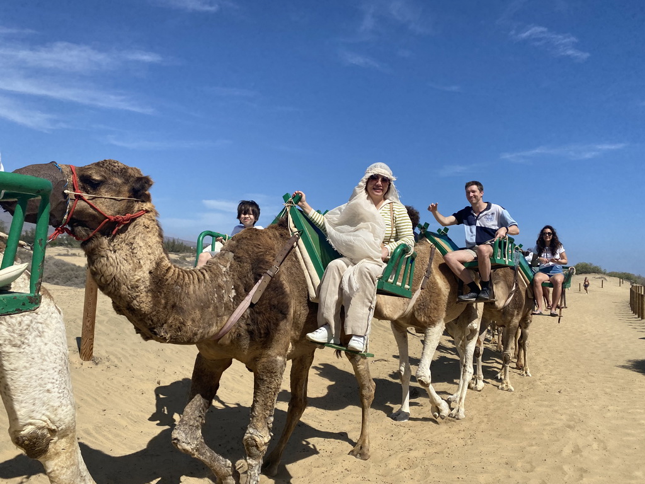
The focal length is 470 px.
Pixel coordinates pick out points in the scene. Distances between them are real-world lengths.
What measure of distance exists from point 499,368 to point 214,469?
339 inches

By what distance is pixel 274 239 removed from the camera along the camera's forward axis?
4184mm

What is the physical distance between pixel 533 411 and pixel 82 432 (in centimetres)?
626

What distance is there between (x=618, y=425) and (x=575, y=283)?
47566 mm

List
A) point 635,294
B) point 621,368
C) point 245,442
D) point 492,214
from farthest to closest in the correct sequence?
point 635,294
point 621,368
point 492,214
point 245,442

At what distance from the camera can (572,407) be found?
7.36m

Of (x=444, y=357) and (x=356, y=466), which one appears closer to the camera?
(x=356, y=466)

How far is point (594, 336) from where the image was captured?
625 inches

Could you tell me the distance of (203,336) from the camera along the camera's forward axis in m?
3.32

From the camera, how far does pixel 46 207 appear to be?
7.83 ft

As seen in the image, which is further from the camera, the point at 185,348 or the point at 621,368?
the point at 621,368

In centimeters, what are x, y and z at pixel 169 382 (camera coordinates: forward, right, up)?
(712, -232, -212)

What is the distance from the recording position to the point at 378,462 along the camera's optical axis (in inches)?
206

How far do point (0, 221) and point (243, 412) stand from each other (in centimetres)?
443

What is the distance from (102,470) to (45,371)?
2.73 metres

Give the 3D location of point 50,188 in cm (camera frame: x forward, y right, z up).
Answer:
(237, -137, 27)

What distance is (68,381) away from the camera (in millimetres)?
2607

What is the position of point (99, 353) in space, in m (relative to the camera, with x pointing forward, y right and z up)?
(7.09, -3.37, -1.69)

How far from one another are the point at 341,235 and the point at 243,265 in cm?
102

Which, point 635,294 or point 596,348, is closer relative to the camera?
point 596,348

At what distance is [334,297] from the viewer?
4.09 m

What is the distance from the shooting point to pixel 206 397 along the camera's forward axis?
4.03 metres

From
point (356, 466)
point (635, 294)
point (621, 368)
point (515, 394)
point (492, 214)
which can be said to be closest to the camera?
point (356, 466)
